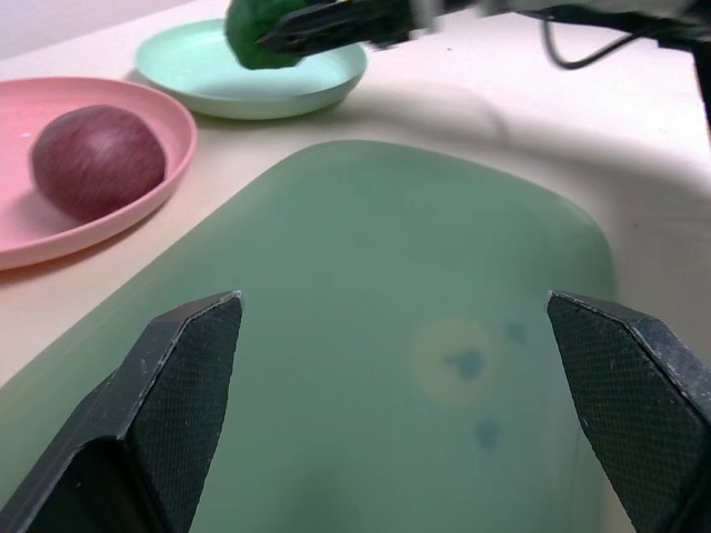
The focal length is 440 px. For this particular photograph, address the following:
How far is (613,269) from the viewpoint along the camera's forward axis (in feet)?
0.77

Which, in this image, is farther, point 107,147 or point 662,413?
point 107,147

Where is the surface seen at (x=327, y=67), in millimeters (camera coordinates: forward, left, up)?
(399, 26, 185)

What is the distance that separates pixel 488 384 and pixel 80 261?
8.01 inches

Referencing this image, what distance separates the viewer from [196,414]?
0.07 meters

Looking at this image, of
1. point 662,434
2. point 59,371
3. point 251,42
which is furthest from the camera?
point 251,42

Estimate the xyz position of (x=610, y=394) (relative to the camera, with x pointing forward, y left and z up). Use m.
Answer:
(0.077, -0.046, -0.023)

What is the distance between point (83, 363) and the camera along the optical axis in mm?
174

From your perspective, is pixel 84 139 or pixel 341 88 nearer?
pixel 84 139

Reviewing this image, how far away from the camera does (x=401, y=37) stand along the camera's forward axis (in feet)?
0.90

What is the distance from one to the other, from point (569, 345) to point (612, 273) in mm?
166

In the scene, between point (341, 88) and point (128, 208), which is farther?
point (341, 88)

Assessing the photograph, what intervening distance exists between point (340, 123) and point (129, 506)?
31.2 centimetres

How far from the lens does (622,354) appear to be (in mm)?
74

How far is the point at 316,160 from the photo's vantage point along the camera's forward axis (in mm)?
290

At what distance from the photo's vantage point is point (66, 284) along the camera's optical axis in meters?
0.21

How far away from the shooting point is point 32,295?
202mm

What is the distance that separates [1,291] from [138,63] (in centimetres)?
23.3

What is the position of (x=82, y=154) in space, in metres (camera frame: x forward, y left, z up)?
(0.215, 0.136, 0.056)

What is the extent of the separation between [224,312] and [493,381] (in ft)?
0.41

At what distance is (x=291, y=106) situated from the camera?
1.053 ft

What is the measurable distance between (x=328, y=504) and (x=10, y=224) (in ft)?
0.72

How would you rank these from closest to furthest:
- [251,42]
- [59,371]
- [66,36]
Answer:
[59,371] < [251,42] < [66,36]
